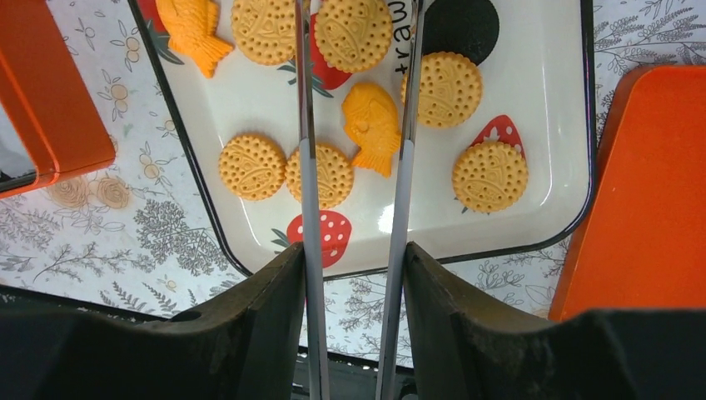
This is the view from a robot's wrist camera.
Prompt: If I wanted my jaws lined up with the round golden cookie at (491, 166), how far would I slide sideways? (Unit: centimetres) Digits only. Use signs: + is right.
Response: 8.9

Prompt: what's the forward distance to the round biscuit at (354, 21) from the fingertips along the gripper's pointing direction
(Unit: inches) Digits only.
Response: 5.6

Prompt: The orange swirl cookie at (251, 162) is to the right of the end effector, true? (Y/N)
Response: N.

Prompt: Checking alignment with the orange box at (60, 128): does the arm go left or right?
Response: left

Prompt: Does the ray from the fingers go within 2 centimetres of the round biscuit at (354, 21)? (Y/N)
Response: N.

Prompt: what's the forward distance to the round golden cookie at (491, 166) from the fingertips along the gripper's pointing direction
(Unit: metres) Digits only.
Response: 0.088

